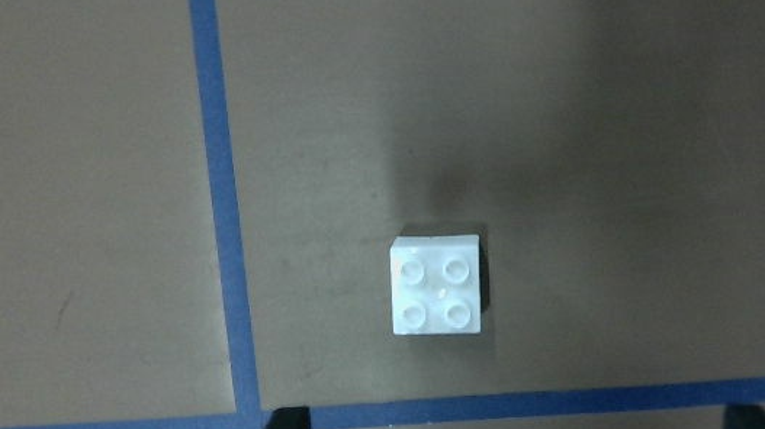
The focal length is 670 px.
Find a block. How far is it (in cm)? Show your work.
Location: (433, 270)
Endpoints: (434, 237), (436, 334)
Size in pixels = sqrt((436 - 434)^2 + (334 - 237)^2) = 97 px
Actual size ≈ 3.5 cm
Distance from the camera = focal length * actual size / size in pixels = 670 * 3.5 / 97 = 24.2 cm
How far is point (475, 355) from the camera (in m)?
0.263
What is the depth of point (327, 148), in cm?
25.7
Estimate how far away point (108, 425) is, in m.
0.271
